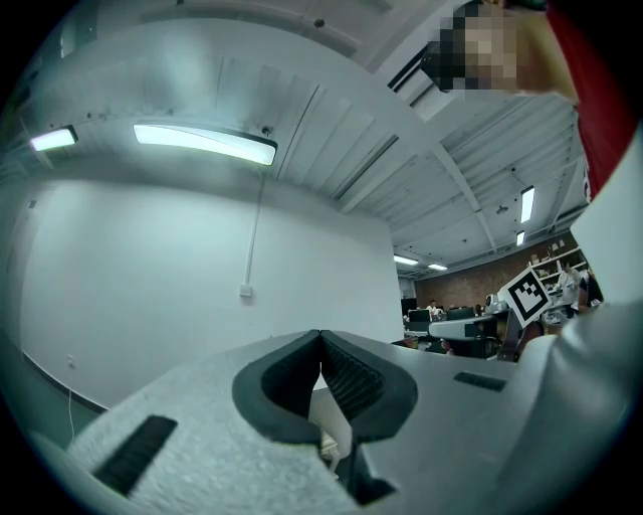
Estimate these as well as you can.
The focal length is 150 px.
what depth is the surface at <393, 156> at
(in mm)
1303

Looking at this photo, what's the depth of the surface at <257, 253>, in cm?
129.9

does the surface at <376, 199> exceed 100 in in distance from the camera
No

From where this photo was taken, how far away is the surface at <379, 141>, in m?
1.216

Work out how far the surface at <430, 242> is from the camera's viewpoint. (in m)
3.360

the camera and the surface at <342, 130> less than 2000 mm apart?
Yes

